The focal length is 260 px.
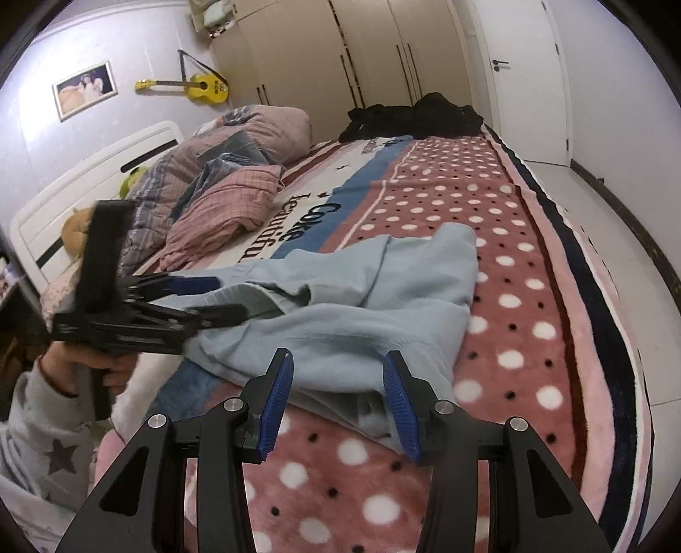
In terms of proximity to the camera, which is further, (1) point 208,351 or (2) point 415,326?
(1) point 208,351

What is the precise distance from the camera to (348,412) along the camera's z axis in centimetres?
15.1

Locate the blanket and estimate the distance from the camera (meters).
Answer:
[510,255], 0.229 meters

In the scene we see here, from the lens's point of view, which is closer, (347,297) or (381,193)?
(347,297)

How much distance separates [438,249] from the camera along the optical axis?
0.22m

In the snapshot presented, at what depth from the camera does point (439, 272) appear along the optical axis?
0.20 metres

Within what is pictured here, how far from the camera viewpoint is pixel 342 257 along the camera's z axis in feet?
0.89

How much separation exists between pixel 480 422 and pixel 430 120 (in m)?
0.98

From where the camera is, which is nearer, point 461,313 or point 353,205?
point 461,313

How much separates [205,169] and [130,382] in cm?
47.5

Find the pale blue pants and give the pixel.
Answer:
(361,306)

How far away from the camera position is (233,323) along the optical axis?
21.0 centimetres

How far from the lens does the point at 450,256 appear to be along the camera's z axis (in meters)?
0.21

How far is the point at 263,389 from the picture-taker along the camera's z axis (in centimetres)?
8.7

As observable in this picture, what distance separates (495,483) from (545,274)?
22.5 cm

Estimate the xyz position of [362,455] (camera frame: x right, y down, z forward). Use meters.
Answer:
(0.017, 0.102, 0.138)

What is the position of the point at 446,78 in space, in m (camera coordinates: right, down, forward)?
(0.791, -1.501, 1.273)

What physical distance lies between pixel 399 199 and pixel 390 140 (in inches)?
24.34

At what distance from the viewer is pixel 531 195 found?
315mm
